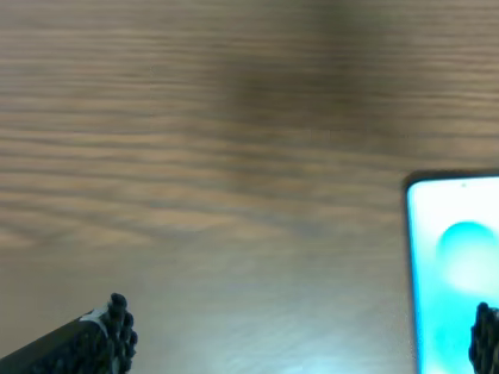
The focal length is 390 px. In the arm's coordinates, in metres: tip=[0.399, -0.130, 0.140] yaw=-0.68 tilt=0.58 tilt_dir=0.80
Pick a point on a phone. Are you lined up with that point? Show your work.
Phone: pixel (465, 204)
Where the gripper would land: (288, 275)
Error right in the picture ≈ 0.111 m
Error up in the picture ≈ 0.046 m
Picture right, in the arm's axes = (cos(yaw), sin(yaw)) = (cos(-0.68), sin(-0.68)) = (0.778, -0.629)
Picture up, in the arm's axes = (-sin(yaw), cos(yaw)) = (0.629, 0.778)
Move = error right · picture right + error up · picture up = 0.111 · (0.778, -0.629) + 0.046 · (0.629, 0.778) = (0.115, -0.034) m
New position = tip + move = (0.399, -0.130) + (0.115, -0.034) = (0.514, -0.164) m
Distance to move = √(0.115² + (-0.034)²) = 0.120 m
Lined up (within 0.02 m)? 0.120 ≥ 0.02, so no
